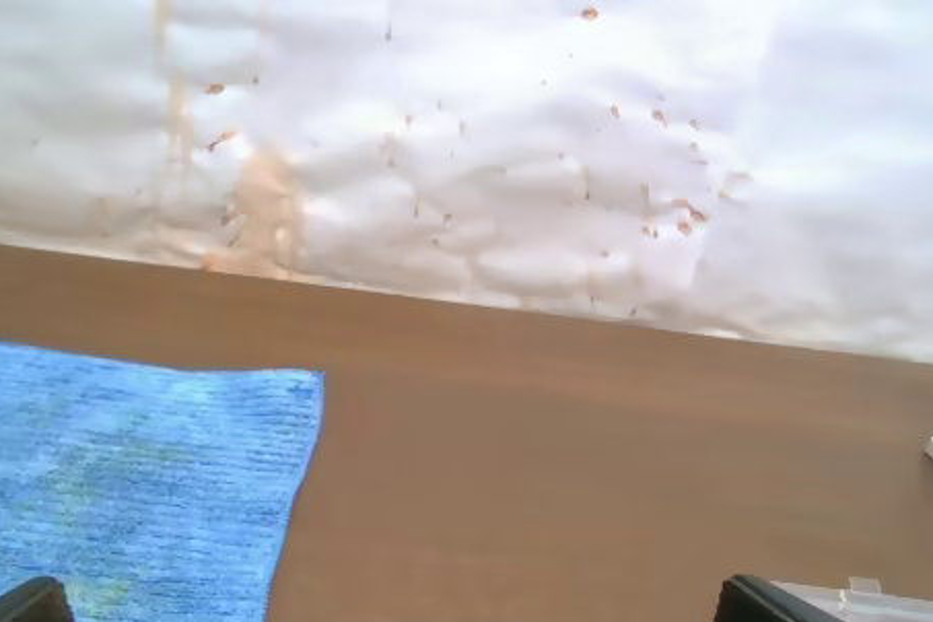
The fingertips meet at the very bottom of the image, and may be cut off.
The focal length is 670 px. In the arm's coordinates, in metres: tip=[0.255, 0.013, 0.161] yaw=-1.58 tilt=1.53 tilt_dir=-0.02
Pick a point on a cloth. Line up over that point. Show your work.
Cloth: at (1, 515)
Spot straight below the gripper: below the image
Offset right in the image ≈ -0.178 m
Offset up in the image ≈ 0.174 m
Image right, in the arm's axes = (cos(yaw), sin(yaw)) = (cos(-1.58), sin(-1.58)) = (-0.009, -1.000)
Image up, in the arm's axes = (-sin(yaw), cos(yaw)) = (1.000, -0.009)
Move = offset right × image right + offset up × image up = -0.178 × (-0.009, -1.000) + 0.174 × (1.000, -0.009) = (0.176, 0.176) m
Target = tip + move = (0.255, 0.013) + (0.176, 0.176) = (0.431, 0.189) m
Length of the move = √(0.176² + 0.176²) = 0.249 m
Lined up before the move (within 0.02 m)? 0.249 ≥ 0.02, so no
